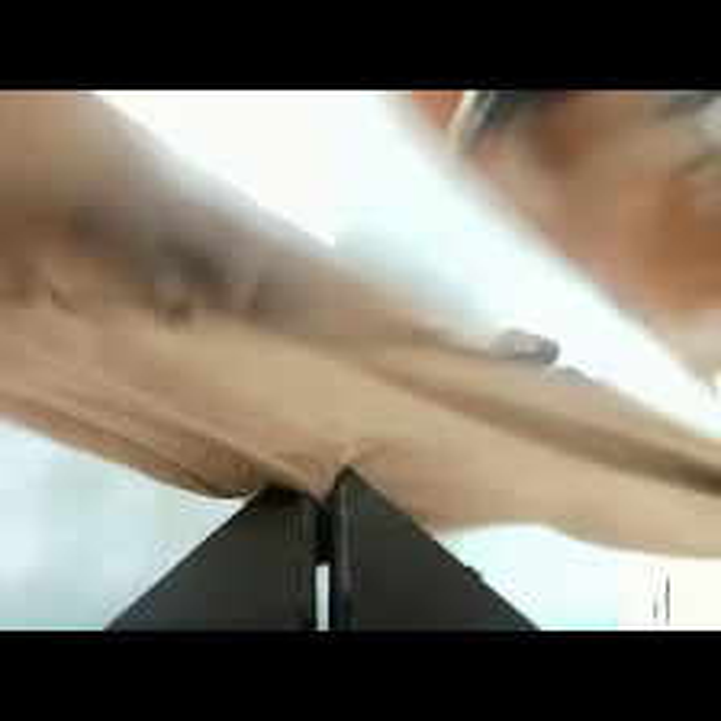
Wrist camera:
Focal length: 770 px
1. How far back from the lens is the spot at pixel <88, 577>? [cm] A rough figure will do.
45
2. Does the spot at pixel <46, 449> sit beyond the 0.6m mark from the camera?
No.
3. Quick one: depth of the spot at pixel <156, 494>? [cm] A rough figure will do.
48
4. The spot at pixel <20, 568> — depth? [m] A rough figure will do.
0.42
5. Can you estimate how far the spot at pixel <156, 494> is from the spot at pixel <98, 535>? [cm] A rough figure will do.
5
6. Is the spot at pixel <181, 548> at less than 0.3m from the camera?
No.
